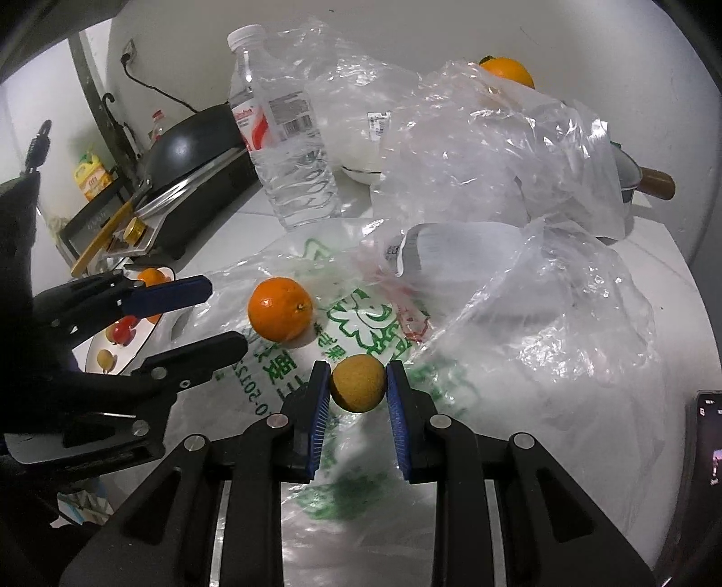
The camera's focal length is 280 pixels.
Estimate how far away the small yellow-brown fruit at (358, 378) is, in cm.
11.9
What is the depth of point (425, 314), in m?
0.154
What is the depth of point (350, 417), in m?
0.147
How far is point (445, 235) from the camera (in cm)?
12.8
